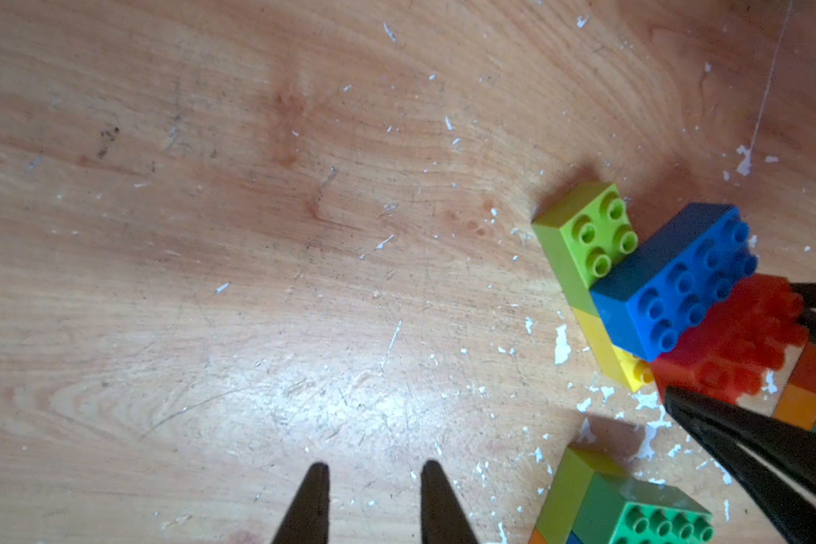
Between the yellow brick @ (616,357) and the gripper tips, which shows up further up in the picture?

the yellow brick @ (616,357)

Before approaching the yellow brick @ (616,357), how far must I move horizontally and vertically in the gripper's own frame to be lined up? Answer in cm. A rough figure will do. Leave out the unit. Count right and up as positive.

(+12, -3)

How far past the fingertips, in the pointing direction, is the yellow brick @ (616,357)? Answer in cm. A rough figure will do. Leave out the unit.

8

